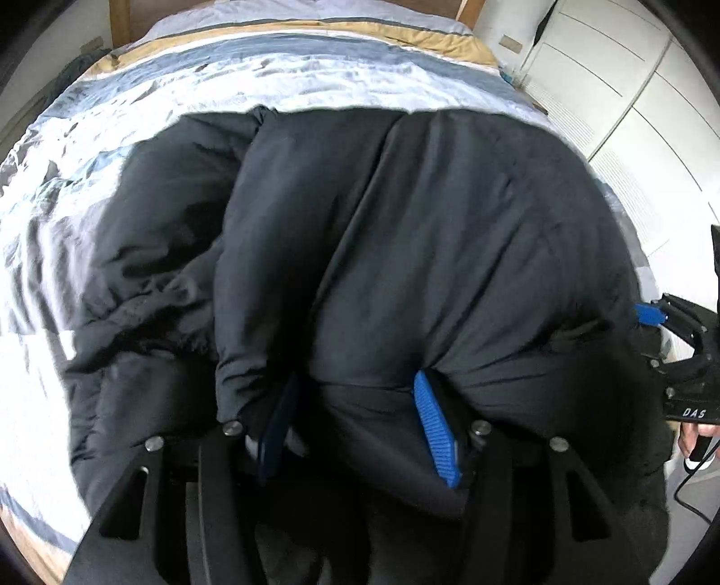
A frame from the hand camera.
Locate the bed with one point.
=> (315, 84)
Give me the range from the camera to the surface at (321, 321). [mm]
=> 105mm
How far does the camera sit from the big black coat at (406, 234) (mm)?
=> 99mm
